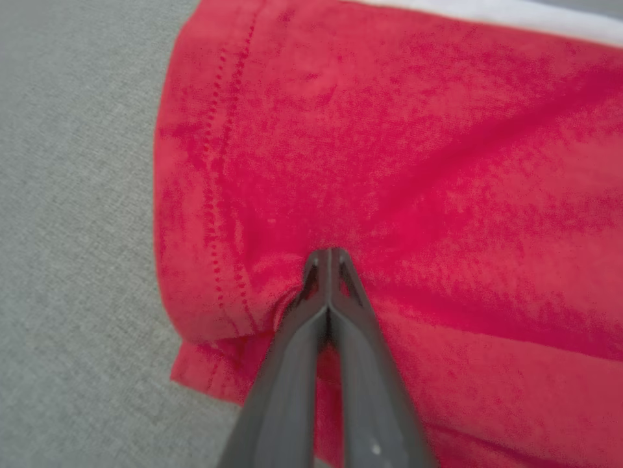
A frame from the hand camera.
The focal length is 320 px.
The spot at [152, 400] and the spot at [95, 195]: which is further from the camera?
the spot at [95, 195]
Tell me the distance between the camera and the spot at [129, 285]. A rough figure will do. Say it as you would aloud.
twelve centimetres
I'm trying to tell which is farther from the camera, the spot at [28, 80] or the spot at [168, 441].
the spot at [28, 80]
